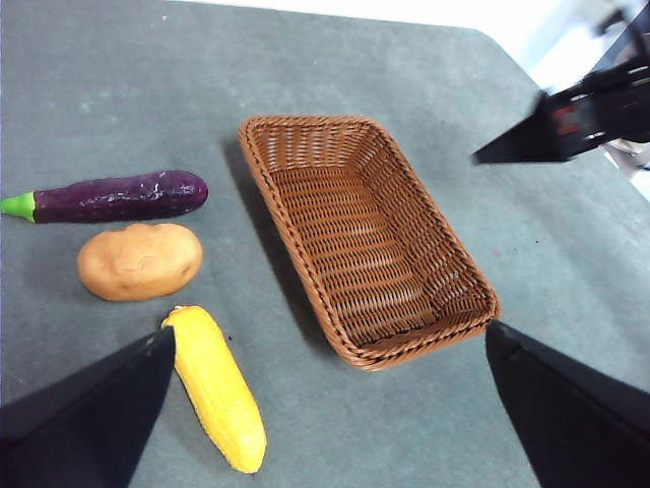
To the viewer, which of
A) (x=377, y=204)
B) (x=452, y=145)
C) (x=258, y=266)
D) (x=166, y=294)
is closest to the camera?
(x=166, y=294)

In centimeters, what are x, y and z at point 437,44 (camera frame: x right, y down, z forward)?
(21.0, -40.3, 93.0)

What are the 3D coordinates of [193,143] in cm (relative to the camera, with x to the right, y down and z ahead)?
(-15.9, -11.5, 52.8)

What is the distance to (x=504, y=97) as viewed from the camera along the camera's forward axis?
2.953ft

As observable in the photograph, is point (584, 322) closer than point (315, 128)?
No

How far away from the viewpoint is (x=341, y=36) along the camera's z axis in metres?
0.807

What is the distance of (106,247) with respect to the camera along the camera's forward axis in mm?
356

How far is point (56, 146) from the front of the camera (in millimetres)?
457

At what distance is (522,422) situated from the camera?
0.113 meters

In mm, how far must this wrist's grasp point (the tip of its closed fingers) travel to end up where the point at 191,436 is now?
266

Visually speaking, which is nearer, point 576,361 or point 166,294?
point 576,361

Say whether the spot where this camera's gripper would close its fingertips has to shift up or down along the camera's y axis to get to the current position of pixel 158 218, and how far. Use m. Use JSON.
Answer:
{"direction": "up", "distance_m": 0.053}

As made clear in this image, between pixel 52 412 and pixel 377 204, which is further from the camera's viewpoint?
pixel 377 204

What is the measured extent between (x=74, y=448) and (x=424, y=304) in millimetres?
439

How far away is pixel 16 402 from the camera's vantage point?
8.8cm

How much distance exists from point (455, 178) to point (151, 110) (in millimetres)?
418

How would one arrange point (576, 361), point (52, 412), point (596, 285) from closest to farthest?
point (52, 412) < point (576, 361) < point (596, 285)

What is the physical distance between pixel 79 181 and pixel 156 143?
0.095m

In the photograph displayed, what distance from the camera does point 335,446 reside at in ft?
1.255

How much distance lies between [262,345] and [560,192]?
585mm

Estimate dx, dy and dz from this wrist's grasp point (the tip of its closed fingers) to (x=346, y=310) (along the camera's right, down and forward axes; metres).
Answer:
(0.014, 0.039, 0.327)

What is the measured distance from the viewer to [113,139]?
48.9 cm

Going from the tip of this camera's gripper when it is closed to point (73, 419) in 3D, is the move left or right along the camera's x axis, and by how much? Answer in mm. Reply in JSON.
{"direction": "left", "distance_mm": 48}

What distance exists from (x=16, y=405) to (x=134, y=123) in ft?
1.590

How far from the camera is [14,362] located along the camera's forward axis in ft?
1.094

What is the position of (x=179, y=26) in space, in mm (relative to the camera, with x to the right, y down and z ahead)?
(-215, -305, 649)

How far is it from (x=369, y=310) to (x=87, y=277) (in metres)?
0.256
